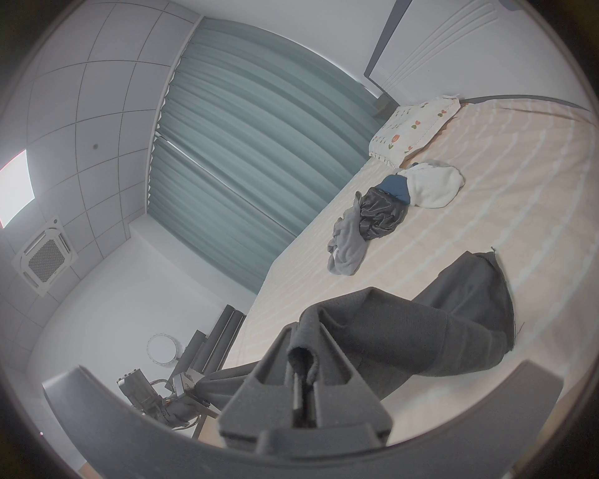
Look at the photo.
Distance of the spot at pixel (271, 159) from the lens? (in feet)
Answer: 5.2 ft
Let me know the depth of the spot at pixel (164, 273). (in feet)
Answer: 7.8 ft
Give me the depth of the spot at pixel (206, 344). (in feet)
Answer: 6.3 ft
